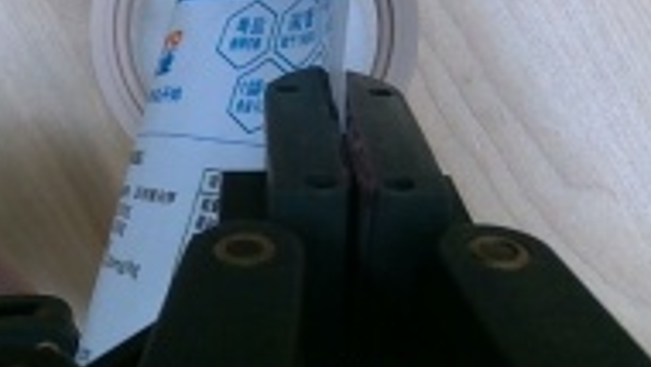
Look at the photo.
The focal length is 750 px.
Next: the surface at (460, 310) or the surface at (532, 60), which is closer to the camera?
surface at (460, 310)
Give me the depth of the surface at (549, 8). (Unit: centimetres) Just the number.
27.3
Please report the distance between the lens and the surface at (18, 128). (Unit: centimetres) Just the number.
26.2
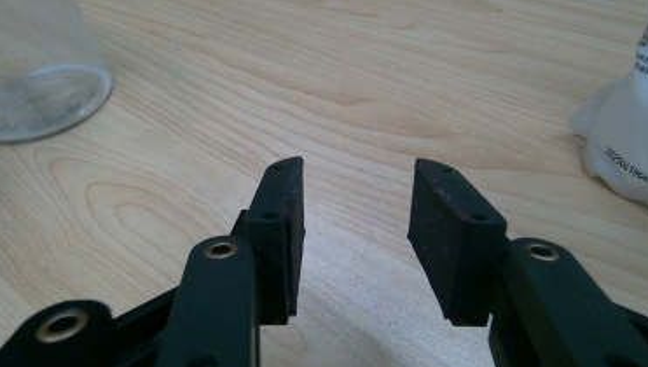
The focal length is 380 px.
Next: the surface at (330, 224) or the surface at (37, 350), which is closer to the camera?
surface at (37, 350)
Give me the depth of the surface at (343, 13). (Unit: centimetres) Just the number.
29.1
Please report the distance between the lens and the surface at (248, 37). (Unit: centimetres) Just the number.
26.6
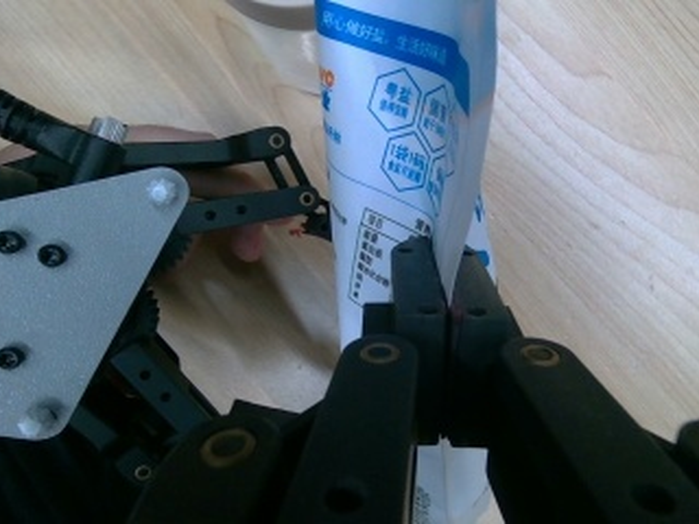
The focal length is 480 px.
Next: the surface at (534, 44) or the surface at (387, 315), which is closer to the camera?
surface at (387, 315)
Give me the depth of the surface at (239, 62). (Unit: centimetres) Just the number.
24.9
Please report the distance between the lens and the surface at (186, 354). (Unit: centimetres) Just the number.
25.6
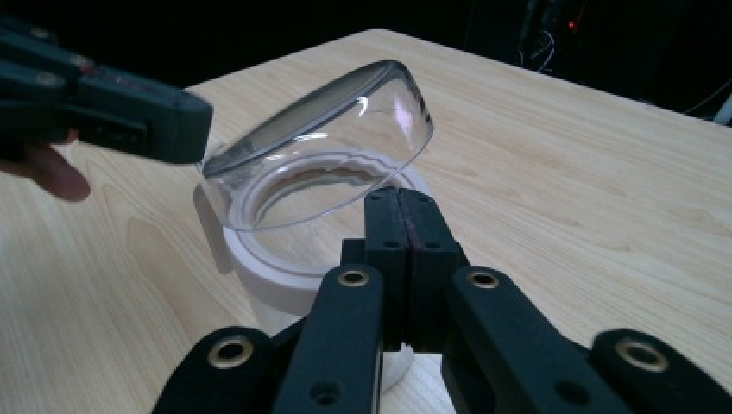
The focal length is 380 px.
Next: the surface at (513, 123) or the surface at (536, 373), which is closer to the camera?
surface at (536, 373)
Give me the depth of the surface at (154, 264). (Unit: centimetres) Just the number.
24.0
Please report the distance between the lens and the surface at (572, 275). (Unit: centimetres) Just the number.
22.9
